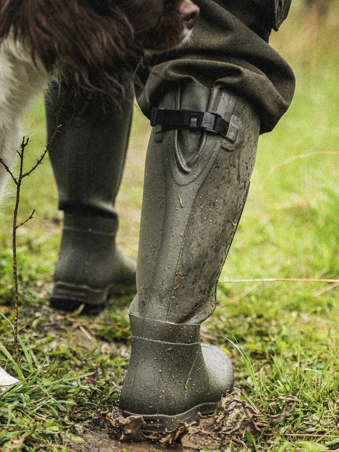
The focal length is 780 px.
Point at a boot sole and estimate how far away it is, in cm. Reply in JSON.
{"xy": [172, 420], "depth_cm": 86.8}
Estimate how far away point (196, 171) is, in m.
0.872
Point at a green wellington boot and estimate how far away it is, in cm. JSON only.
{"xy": [185, 252], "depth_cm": 87.4}
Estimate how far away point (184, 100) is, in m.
0.872
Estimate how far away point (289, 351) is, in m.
1.086
